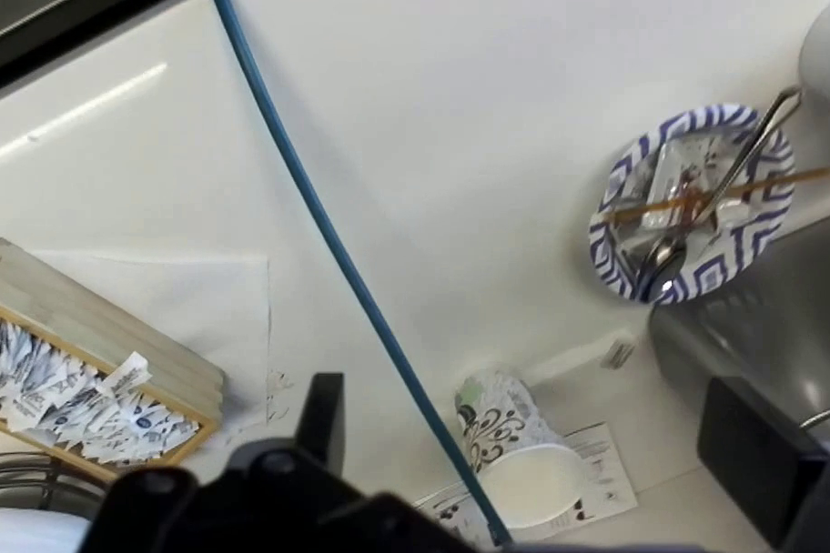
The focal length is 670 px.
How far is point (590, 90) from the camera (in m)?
0.439
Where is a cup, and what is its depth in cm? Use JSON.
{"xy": [522, 460], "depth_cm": 47.0}
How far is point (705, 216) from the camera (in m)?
0.475
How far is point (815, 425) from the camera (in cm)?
42.1
